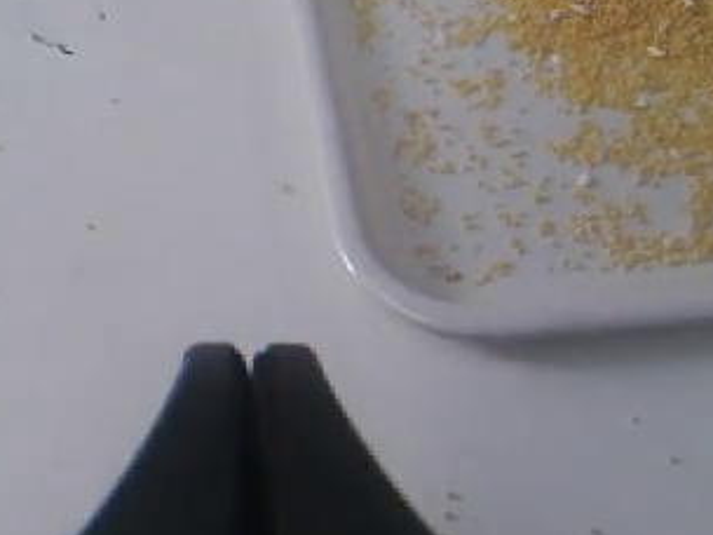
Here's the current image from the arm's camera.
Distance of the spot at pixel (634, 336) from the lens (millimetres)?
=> 264 mm
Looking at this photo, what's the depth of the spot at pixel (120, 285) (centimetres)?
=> 26.2 cm
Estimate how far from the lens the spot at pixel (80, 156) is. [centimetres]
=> 28.2 cm
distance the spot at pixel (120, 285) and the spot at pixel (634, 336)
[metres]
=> 0.114 m
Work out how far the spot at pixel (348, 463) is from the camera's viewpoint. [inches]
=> 3.7 in
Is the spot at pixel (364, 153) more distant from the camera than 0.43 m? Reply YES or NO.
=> NO
